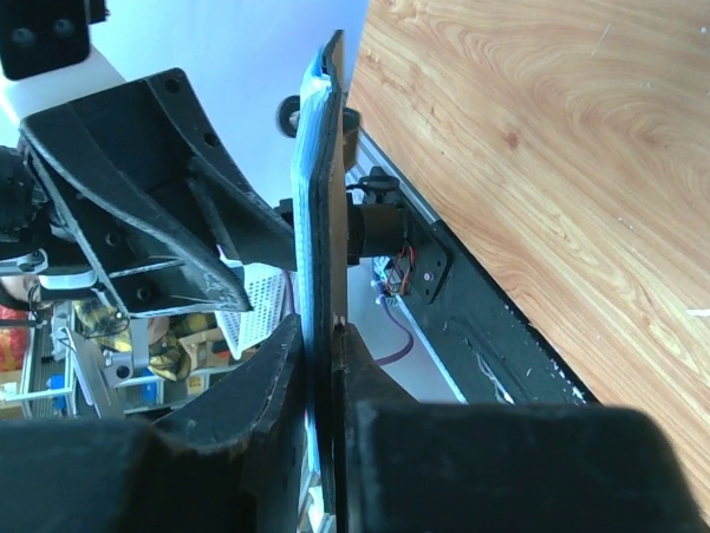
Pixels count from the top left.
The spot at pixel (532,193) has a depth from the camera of 424 mm.
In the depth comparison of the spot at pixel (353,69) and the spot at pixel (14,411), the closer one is the spot at pixel (353,69).
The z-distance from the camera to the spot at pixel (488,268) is 481 mm.
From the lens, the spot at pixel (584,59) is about 369 mm away.
